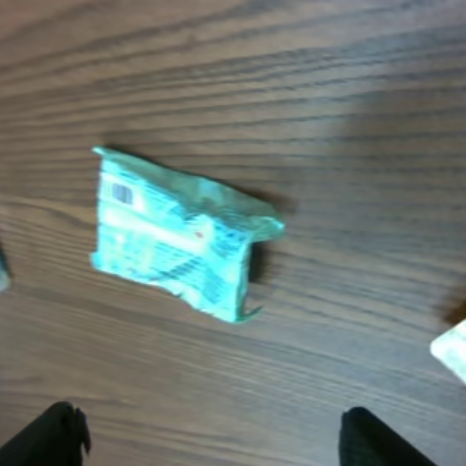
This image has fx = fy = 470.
(1) How far must the arm move sideways so the gripper is aligned with the small barcode (inches)?
Solution: 2.3 inches to the left.
(2) I want to know the distance between the gripper fingertips and the green packet at pixel 183,225. Measure in inches.
Solution: 6.4 inches.
(3) If we only count the gripper's forward direction, how far is the small barcode from the fingertips (inches)?
Solution: 7.1 inches.
